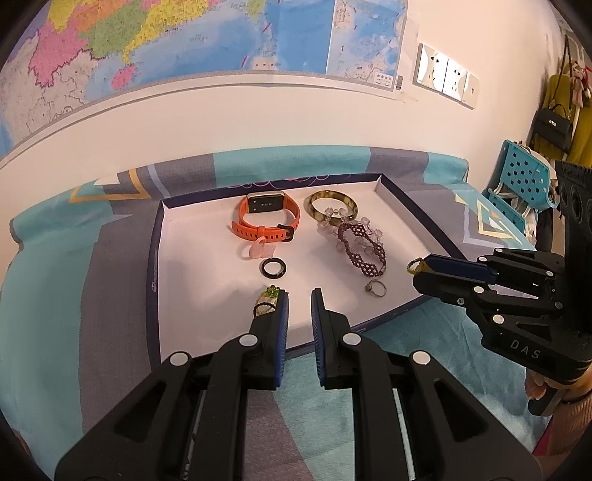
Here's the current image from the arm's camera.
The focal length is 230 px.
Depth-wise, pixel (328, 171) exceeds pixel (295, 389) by 21.5 cm.
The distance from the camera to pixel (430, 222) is 24.2 cm.
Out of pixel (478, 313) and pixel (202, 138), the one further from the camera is pixel (202, 138).
